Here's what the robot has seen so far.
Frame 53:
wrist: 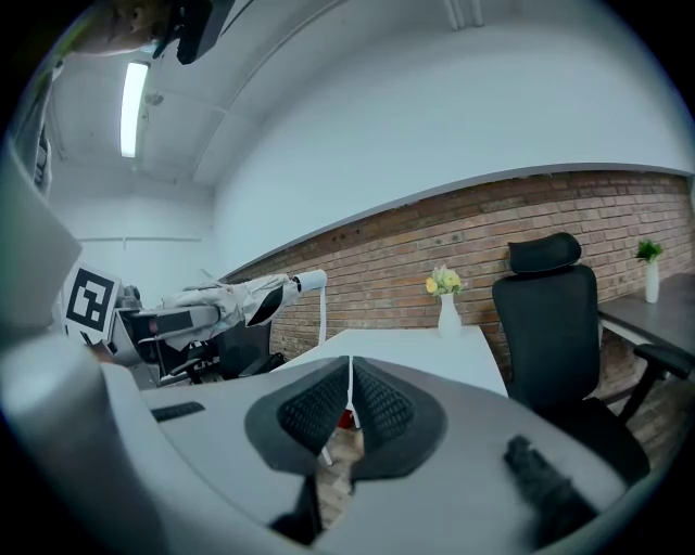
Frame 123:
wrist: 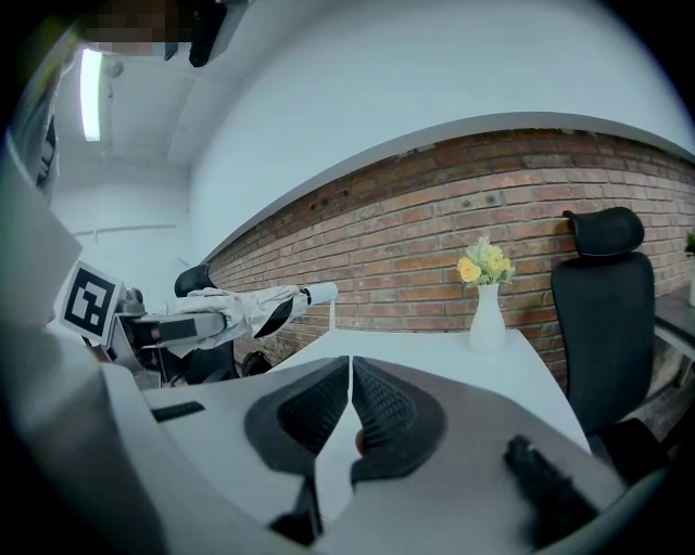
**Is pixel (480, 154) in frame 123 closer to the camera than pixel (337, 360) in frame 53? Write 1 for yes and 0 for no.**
0

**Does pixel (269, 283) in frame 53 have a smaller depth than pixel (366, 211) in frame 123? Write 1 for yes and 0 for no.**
1

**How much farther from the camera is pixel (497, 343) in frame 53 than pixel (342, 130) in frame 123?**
14.4 centimetres

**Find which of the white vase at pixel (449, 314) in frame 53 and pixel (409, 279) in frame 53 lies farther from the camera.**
pixel (409, 279) in frame 53

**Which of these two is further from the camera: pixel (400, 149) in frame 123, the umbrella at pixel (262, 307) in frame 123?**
pixel (400, 149) in frame 123

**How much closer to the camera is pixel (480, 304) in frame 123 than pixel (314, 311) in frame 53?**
89.2 centimetres

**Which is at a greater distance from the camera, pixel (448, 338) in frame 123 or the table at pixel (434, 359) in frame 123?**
pixel (448, 338) in frame 123

